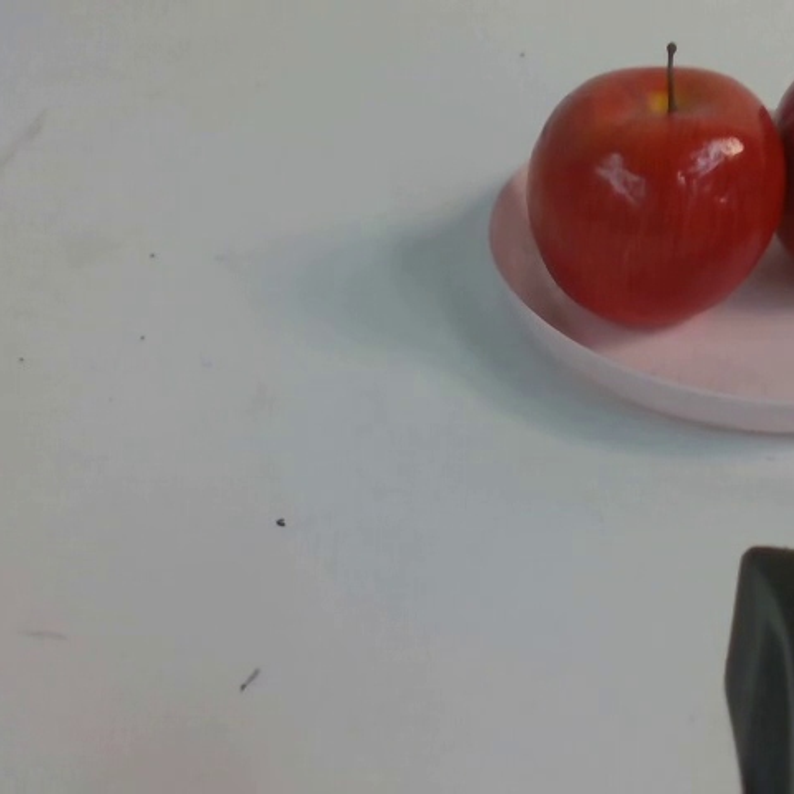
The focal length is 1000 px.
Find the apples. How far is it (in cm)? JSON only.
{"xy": [655, 191], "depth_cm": 28.9}
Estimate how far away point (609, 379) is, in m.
0.311
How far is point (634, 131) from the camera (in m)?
0.293
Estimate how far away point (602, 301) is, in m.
0.321
